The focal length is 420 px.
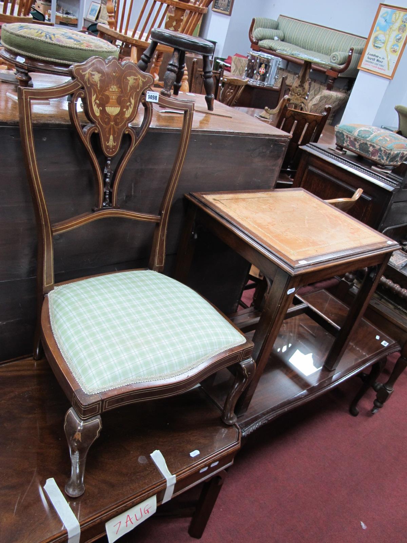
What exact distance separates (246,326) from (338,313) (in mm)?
582

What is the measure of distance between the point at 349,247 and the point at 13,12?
2.35 meters

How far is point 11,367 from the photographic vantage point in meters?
1.23

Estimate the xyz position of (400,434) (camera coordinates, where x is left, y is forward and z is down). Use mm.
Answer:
(-884, 1903, 732)

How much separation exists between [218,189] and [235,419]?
0.81 m

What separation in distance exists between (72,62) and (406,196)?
2.06 m

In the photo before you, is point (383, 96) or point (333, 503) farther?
point (383, 96)

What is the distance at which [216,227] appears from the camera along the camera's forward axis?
134cm

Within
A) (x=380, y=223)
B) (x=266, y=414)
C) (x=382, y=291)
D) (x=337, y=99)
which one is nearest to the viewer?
(x=266, y=414)

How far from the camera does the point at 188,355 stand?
40.6 inches

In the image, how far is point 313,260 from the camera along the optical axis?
3.84 feet

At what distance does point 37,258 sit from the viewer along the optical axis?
1.14 meters

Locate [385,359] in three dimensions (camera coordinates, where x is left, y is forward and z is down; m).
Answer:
(-0.80, 1.86, 0.39)

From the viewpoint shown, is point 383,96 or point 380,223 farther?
point 383,96

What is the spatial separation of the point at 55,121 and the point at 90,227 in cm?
34

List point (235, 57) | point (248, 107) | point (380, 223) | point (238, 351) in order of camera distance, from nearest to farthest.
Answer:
point (238, 351) → point (380, 223) → point (248, 107) → point (235, 57)

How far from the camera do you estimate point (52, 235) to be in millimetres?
1104

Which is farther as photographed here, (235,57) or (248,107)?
(235,57)

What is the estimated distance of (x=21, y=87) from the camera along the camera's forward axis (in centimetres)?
89

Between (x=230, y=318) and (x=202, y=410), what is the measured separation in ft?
1.72

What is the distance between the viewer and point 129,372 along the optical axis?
93 centimetres

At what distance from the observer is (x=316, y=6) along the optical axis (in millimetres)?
8055

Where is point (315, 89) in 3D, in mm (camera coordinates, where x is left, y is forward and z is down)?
(-2075, 7883, -3373)
